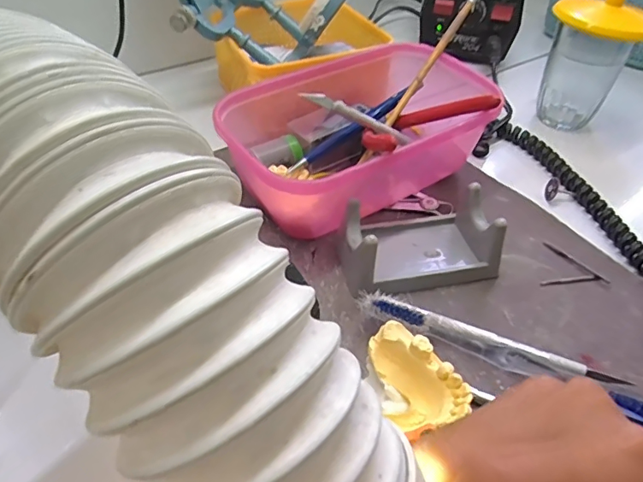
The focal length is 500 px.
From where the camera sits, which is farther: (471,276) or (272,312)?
(471,276)

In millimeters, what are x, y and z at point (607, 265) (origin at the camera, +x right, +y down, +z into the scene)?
(190, 16, 330)

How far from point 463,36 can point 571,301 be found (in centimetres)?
34.7

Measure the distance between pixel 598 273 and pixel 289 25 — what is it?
34.1 cm

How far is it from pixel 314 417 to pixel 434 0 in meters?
0.524

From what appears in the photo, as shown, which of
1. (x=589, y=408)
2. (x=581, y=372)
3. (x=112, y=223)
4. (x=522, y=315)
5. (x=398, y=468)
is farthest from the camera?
(x=522, y=315)

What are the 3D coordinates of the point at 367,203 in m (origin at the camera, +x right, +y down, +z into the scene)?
(0.032, -0.026, 0.352)

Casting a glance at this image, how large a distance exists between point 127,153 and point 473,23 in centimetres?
50.8

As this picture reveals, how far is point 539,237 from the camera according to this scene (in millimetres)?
349

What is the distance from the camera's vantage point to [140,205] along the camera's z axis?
95mm

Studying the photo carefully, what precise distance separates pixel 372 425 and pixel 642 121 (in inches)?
22.41

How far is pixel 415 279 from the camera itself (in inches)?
12.15

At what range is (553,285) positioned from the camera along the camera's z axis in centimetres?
31.6

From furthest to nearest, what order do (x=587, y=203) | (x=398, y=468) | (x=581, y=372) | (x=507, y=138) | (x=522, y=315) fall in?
(x=507, y=138) > (x=587, y=203) > (x=522, y=315) > (x=581, y=372) > (x=398, y=468)

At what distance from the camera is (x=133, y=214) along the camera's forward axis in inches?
3.72

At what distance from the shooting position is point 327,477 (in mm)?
103

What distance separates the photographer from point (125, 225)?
9.4 cm

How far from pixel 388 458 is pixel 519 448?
0.047 meters

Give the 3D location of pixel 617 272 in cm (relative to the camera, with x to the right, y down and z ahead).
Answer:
(19.5, 2.1, 32.7)

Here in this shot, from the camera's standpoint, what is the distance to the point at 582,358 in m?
0.277

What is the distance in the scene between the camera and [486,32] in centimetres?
52.7

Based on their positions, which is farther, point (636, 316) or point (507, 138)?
point (507, 138)
